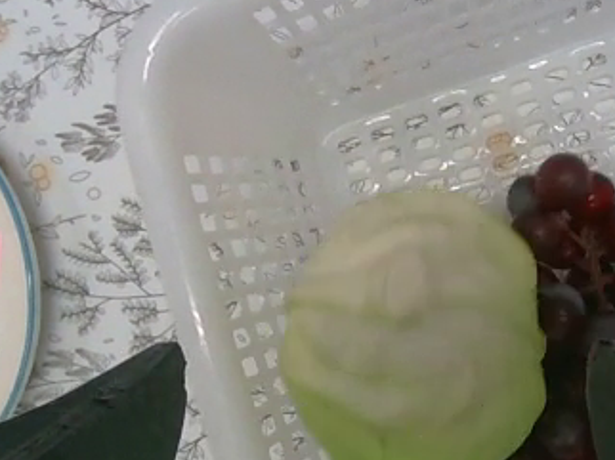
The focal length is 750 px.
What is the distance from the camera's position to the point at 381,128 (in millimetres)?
332

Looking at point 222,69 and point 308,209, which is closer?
point 222,69

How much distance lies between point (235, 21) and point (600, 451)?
18.0 centimetres

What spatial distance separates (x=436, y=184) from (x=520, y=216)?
5.9cm

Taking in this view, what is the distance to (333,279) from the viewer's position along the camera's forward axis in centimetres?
21.7

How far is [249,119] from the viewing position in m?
0.287

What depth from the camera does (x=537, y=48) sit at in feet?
1.010

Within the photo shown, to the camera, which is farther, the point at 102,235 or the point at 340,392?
the point at 102,235

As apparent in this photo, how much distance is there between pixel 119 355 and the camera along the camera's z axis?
375 millimetres

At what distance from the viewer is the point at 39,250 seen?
387 mm

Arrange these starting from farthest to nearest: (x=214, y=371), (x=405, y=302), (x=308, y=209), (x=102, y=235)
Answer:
(x=102, y=235) → (x=308, y=209) → (x=214, y=371) → (x=405, y=302)

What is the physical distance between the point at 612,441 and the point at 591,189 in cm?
15.7

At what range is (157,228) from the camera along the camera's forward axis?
0.252m

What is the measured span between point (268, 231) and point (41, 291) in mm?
153

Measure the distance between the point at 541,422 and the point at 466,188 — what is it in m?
0.109

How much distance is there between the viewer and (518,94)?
1.036ft

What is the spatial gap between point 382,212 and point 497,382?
6.0 cm

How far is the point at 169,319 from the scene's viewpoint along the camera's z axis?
0.367 metres

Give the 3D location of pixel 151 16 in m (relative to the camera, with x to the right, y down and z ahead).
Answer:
(-0.049, -0.068, 0.249)

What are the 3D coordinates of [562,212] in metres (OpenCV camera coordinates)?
(0.093, -0.006, 0.265)

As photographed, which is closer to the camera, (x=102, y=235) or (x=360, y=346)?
(x=360, y=346)

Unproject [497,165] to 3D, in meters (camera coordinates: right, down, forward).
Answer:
(0.082, -0.028, 0.318)

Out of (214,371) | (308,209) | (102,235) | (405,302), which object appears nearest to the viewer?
(405,302)
